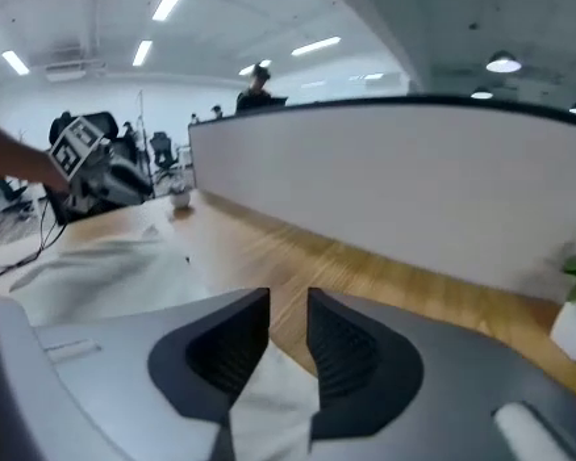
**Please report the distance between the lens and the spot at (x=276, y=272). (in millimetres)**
Roughly 300 millimetres

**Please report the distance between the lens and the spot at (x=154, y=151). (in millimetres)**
Roughly 3541 millimetres

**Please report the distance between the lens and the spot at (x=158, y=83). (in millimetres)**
Roughly 3747 millimetres

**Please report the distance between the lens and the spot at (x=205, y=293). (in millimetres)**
Roughly 256 millimetres

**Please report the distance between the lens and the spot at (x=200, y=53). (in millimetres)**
Roughly 3827 millimetres

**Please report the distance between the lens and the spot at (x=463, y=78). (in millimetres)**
Roughly 3030 millimetres

